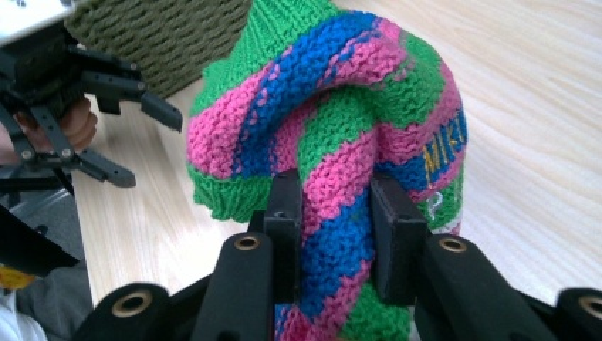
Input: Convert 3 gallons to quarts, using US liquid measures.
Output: 12 quarts
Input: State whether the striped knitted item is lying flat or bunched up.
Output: Bunched up
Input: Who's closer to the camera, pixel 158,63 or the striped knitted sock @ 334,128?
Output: the striped knitted sock @ 334,128
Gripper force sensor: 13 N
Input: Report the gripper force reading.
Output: 13 N
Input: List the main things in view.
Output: Striped knitted item, two black grippers, light wood-look surface, woven olive-green item, part of a hand
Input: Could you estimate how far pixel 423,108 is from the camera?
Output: 8.5 cm
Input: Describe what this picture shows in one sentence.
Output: A black gripper holds a bunched-up, striped knitted item in green, pink and blue above a light wood-look surface, with a second gripper held by a hand at the left.
